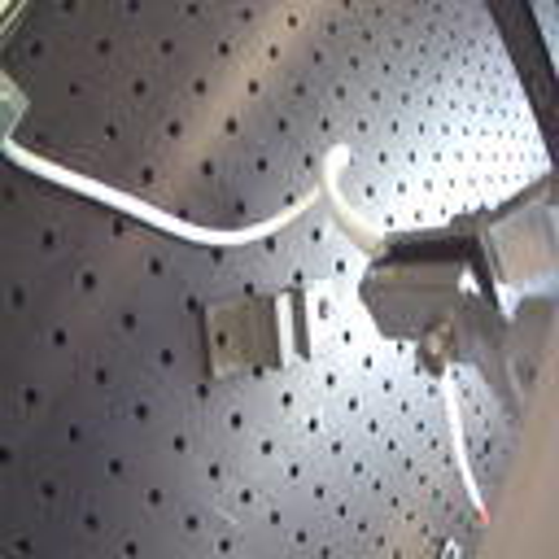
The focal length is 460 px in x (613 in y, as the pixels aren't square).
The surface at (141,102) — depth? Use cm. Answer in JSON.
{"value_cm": 21.7}

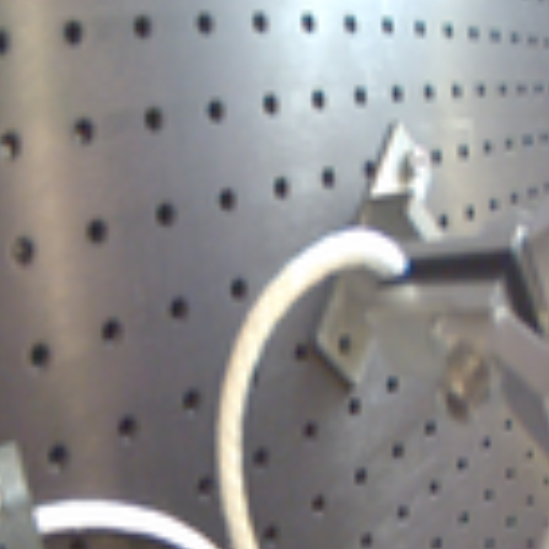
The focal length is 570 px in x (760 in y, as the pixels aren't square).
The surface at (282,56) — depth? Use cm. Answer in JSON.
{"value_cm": 21.6}

